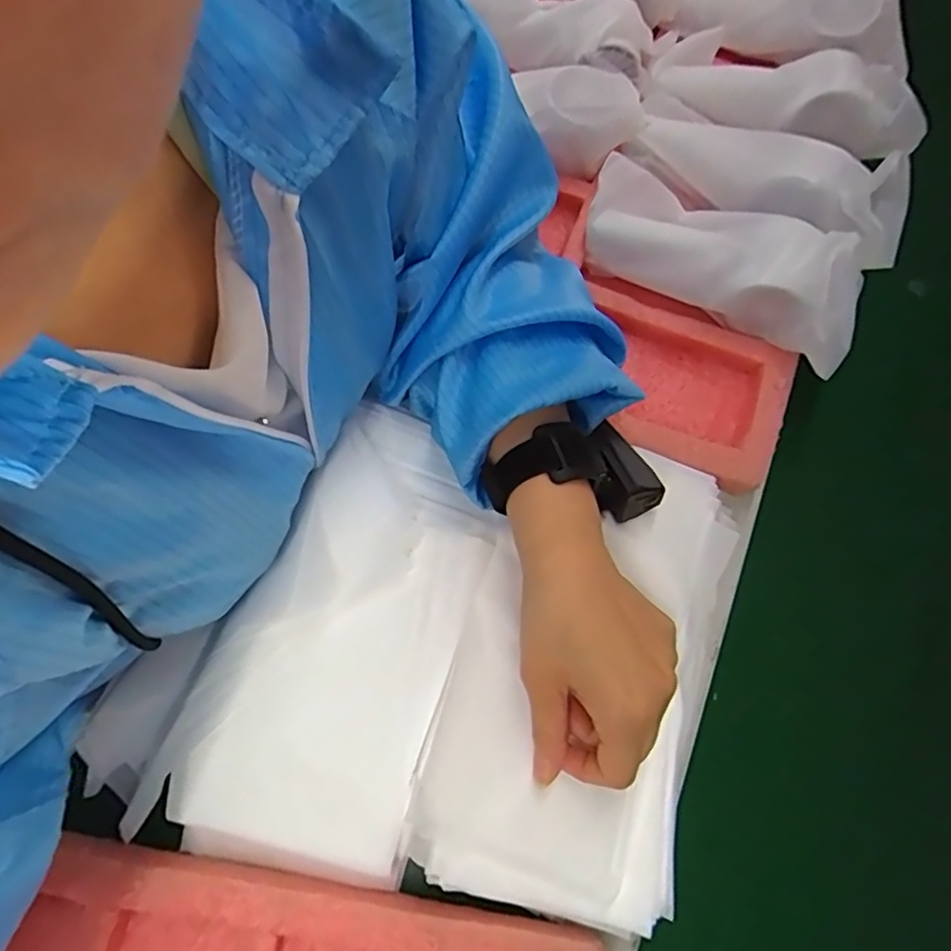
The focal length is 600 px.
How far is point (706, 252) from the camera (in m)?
0.375
